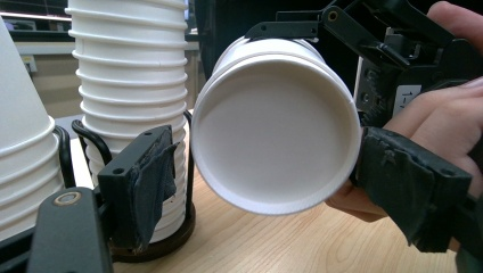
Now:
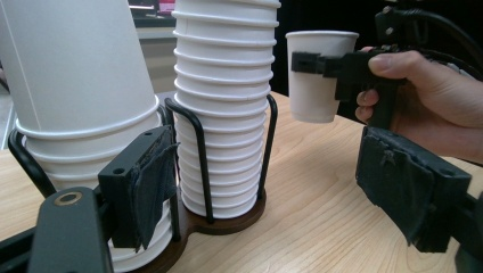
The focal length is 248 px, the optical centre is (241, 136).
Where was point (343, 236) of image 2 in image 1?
[270, 248]
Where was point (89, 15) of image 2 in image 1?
out of view
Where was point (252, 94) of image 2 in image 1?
[161, 115]
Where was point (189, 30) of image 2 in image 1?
[86, 50]
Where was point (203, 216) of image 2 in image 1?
hidden
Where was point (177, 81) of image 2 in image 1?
[83, 103]
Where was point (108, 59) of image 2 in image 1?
out of view
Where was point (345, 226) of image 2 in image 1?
[273, 238]
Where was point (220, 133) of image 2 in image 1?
hidden
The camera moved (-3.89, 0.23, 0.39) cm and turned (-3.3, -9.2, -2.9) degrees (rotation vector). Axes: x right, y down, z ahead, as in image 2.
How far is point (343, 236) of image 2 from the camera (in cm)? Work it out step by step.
In image 1: (270, 248)
Lens distortion: small
Without the rotation = (270, 248) rotated by (3.3, 9.2, 2.9) degrees = (305, 237)
Parallax in x = 305 − 343 = -38 px
Pixels from centre = 305 − 241 = 64 px
Depth = (focal length × move right − pixels from centre × move ahead) ÷ parallax = (248 × (-3.89) − 64 × 0.39) ÷ (-38) = (-964.72 − 24.96) ÷ (-38) = -989.68 ÷ (-38) = 26.0 cm
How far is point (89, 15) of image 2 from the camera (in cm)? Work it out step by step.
In image 1: out of view, so can't triangulate
Estimated depth ≈ 12.6 cm
